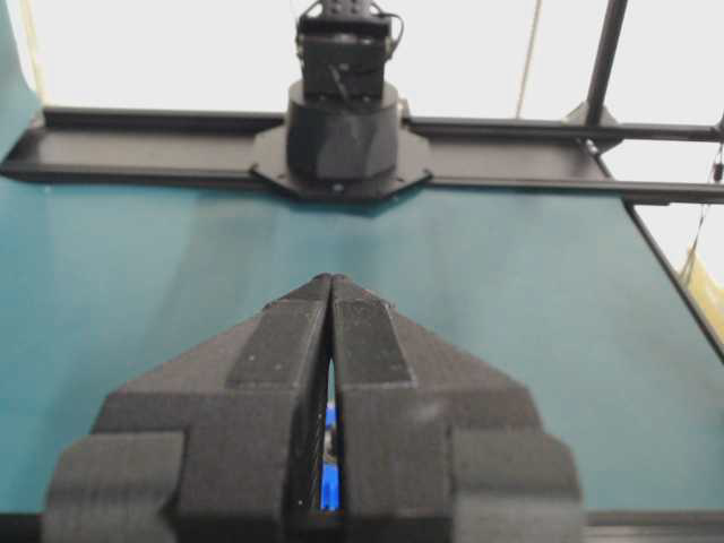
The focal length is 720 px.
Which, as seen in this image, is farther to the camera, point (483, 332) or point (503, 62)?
point (503, 62)

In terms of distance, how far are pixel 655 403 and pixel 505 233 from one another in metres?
0.24

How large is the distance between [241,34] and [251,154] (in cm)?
40.4

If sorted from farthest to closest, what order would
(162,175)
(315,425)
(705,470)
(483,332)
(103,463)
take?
(162,175), (483,332), (705,470), (315,425), (103,463)

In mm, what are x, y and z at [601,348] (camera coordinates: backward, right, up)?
(-572, 201, -65)

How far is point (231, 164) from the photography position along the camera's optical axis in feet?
2.68

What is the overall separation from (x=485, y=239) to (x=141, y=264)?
327 millimetres

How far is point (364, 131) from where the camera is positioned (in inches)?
28.72

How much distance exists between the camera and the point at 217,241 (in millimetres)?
683

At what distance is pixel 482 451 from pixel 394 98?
0.71 m

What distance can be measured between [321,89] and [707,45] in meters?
0.91

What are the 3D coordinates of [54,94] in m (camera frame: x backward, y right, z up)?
(-1.124, -0.461, 0.270)

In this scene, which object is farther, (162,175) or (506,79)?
(506,79)

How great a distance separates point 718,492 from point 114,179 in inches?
24.79

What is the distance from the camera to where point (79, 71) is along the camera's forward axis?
1.16 meters

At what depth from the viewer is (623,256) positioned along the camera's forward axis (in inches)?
27.10

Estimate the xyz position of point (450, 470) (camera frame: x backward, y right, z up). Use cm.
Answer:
(-6.1, 0.9, -1.7)

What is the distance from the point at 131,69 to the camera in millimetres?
1178

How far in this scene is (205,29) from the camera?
3.767ft

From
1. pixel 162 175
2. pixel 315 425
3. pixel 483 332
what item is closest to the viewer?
pixel 315 425

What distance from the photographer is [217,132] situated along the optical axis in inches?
35.36

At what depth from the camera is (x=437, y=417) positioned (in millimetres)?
66

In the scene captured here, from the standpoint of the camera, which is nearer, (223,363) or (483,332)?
(223,363)
